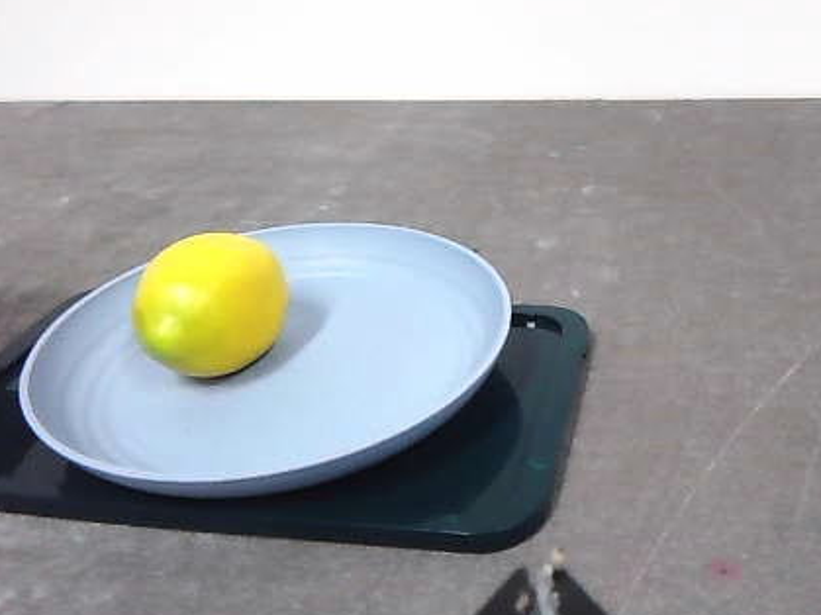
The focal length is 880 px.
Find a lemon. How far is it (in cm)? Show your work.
Pixel: (212, 294)
Edges: (209, 234), (209, 377)
Apparent size = 377 - 234 = 143 px
Real size ~ 6.2 cm
Distance from the camera = focal length * real size / apparent size = 880 * 6.2 / 143 = 38.2 cm
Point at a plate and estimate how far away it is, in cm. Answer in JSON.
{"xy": [398, 314], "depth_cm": 41.8}
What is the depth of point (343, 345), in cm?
40.2
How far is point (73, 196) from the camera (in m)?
0.60
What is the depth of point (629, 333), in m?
0.42
